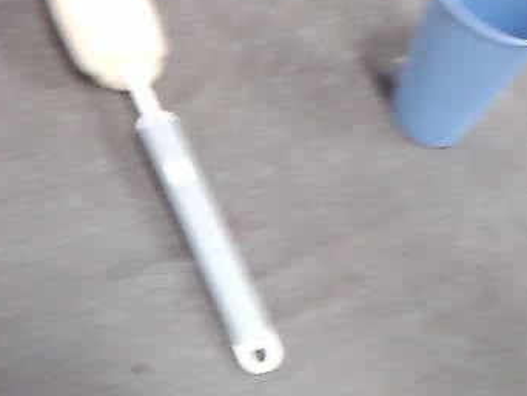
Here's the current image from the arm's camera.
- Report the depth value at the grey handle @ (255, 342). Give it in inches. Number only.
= 14.3
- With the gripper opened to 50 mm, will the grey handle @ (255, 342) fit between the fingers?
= Yes
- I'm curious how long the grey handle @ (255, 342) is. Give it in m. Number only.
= 0.162
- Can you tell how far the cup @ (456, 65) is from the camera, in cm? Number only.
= 43.2
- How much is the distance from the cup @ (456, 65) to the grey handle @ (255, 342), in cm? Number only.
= 21.4
